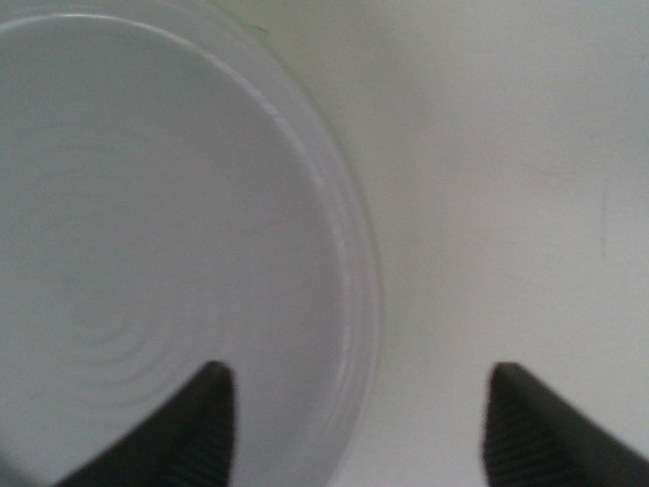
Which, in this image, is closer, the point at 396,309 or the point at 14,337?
the point at 396,309

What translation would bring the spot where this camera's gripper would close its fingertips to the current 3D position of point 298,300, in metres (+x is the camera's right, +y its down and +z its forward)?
(-0.015, -0.013, 0.075)

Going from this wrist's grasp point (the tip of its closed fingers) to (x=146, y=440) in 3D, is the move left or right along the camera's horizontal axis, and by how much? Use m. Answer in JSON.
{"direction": "left", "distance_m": 0.032}

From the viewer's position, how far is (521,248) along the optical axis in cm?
18.4

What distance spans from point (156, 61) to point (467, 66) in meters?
0.093

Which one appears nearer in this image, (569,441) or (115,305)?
(569,441)

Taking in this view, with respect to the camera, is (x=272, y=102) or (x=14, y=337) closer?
(x=272, y=102)

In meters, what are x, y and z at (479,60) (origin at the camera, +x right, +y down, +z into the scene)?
(0.045, -0.053, 0.179)

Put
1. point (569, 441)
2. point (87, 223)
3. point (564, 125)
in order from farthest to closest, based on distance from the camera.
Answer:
point (87, 223) → point (564, 125) → point (569, 441)

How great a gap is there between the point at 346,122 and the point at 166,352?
96 mm

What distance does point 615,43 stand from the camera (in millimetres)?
171

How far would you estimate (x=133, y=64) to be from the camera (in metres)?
0.187

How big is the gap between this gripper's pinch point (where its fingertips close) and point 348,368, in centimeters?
7.9

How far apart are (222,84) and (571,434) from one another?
14.1cm

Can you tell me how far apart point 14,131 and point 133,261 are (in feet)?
0.186

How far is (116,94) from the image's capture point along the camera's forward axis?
18.9 centimetres

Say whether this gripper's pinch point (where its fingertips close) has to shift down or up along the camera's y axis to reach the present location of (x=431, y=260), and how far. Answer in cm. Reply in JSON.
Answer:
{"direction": "up", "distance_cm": 2.6}

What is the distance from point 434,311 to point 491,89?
69mm

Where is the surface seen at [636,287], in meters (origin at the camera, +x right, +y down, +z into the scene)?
(0.091, 0.013, 0.178)

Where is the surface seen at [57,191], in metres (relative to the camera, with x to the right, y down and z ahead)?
(-0.087, -0.017, 0.200)

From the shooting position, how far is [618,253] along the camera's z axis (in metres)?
0.178

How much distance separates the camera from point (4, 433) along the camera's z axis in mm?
220

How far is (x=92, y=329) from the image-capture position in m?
0.209

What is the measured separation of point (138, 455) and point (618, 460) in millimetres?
63

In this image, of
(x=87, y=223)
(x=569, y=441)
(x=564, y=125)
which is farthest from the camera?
(x=87, y=223)

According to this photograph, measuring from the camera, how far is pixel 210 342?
0.202m

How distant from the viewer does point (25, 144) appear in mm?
200
